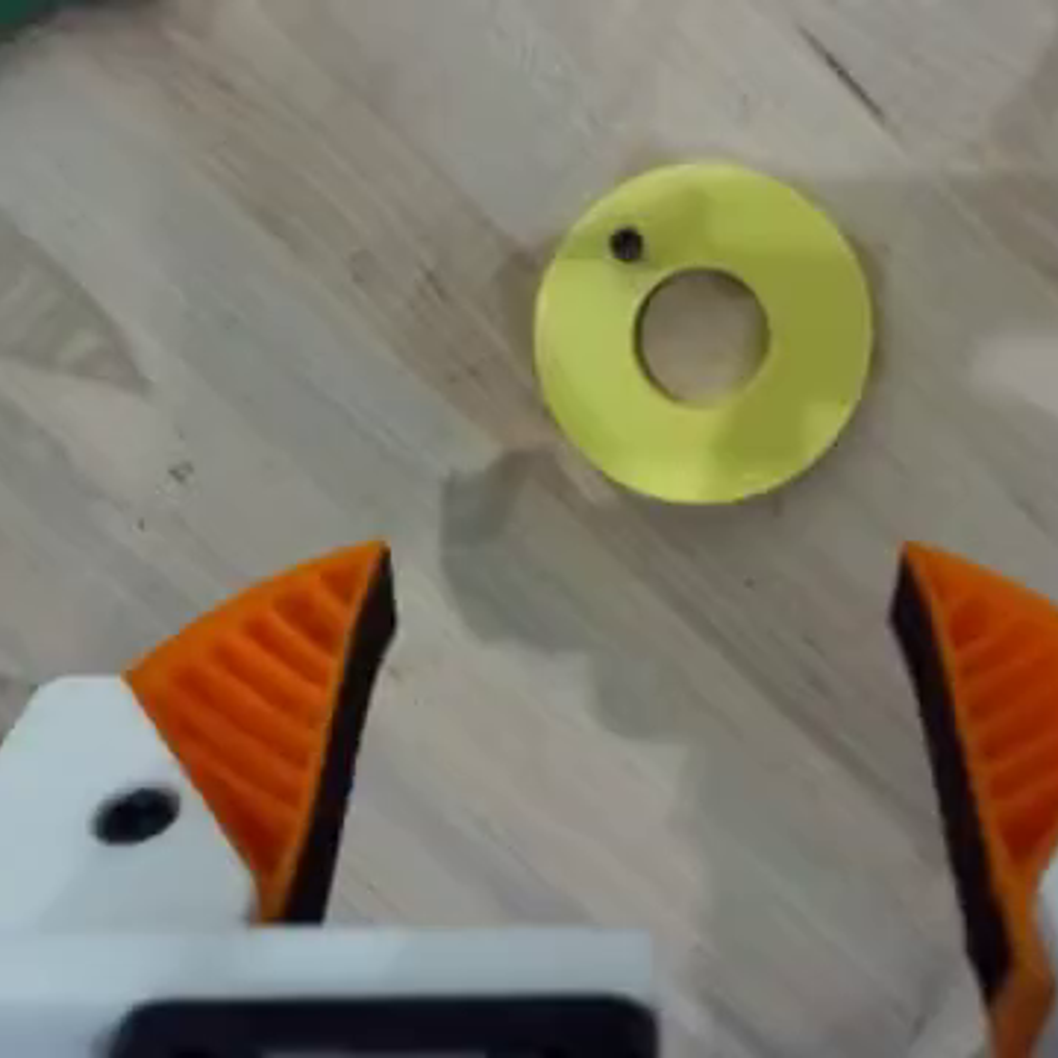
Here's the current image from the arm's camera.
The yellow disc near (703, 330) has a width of 9 cm.
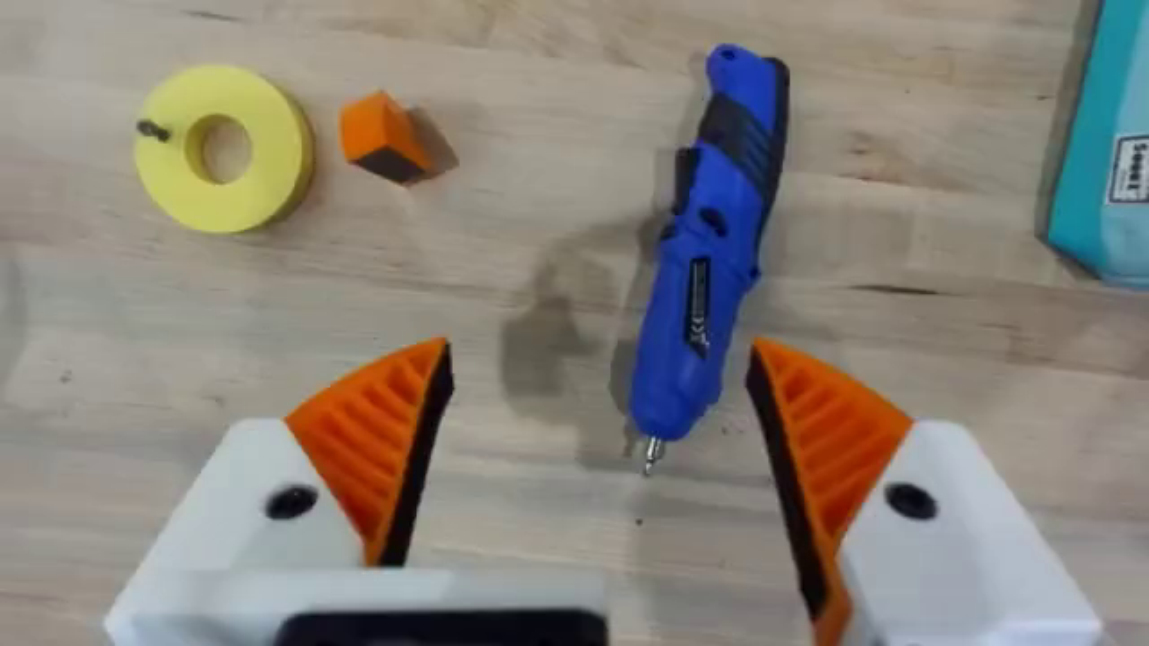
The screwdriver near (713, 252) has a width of 5 cm.
